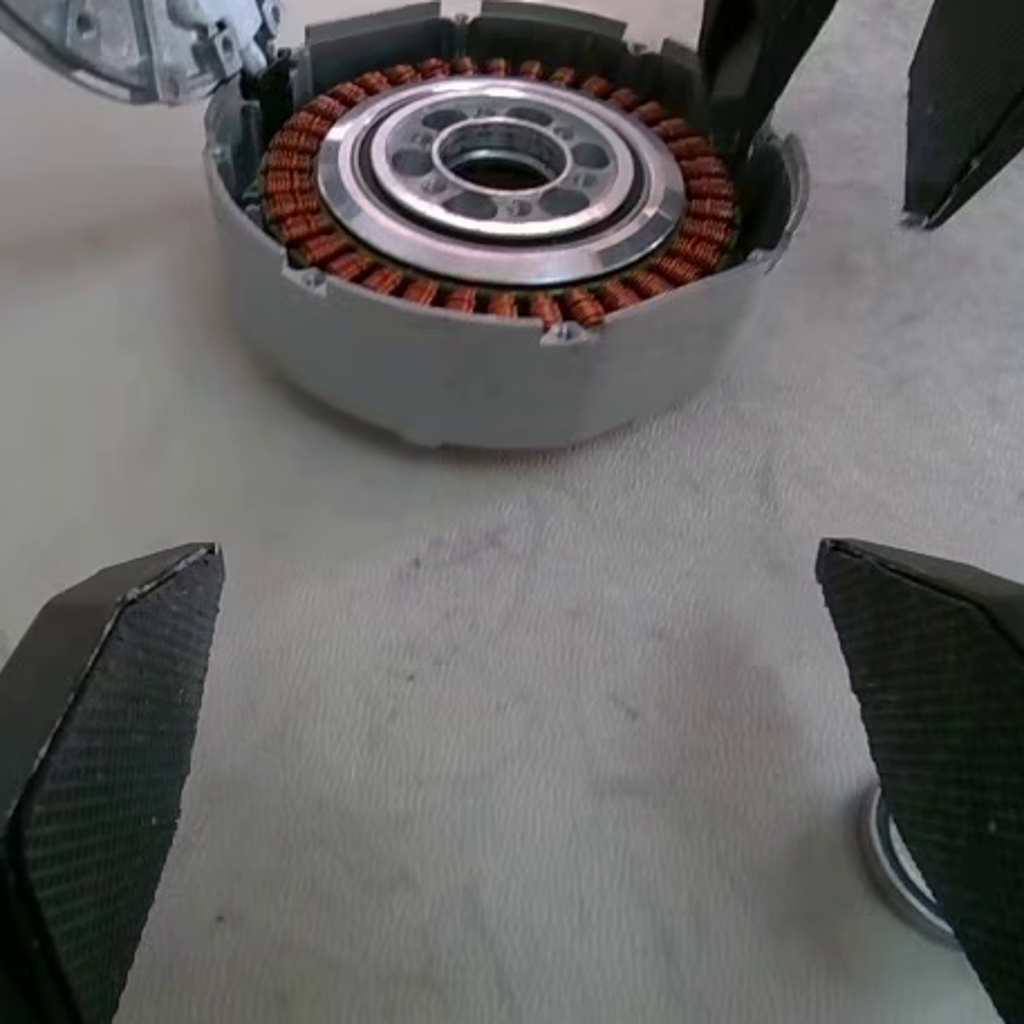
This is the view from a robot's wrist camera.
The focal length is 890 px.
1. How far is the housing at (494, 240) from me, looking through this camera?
5.2 inches.
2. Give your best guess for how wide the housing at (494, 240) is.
3.4 inches.
